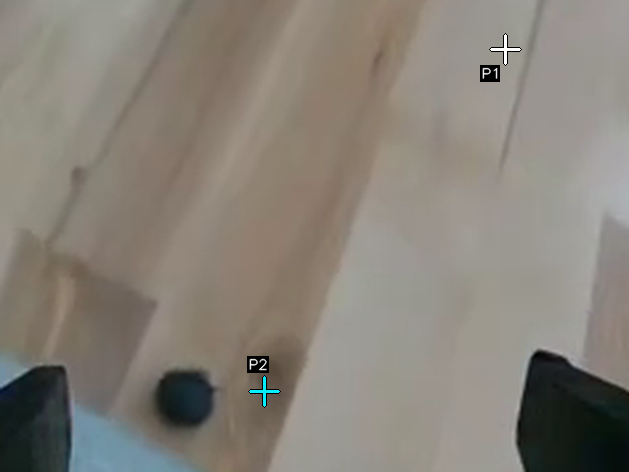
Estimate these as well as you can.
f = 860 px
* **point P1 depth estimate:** 336 millimeters
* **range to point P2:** 227 millimeters
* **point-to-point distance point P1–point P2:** 177 millimeters
